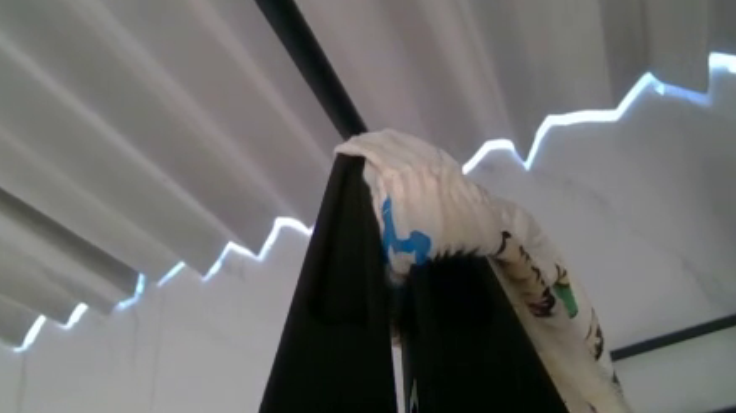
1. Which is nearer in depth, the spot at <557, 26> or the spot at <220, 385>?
the spot at <557, 26>
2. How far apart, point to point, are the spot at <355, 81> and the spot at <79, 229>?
2.6ft
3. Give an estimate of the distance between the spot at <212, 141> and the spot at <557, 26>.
2.5ft
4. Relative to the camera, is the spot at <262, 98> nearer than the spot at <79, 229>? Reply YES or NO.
YES
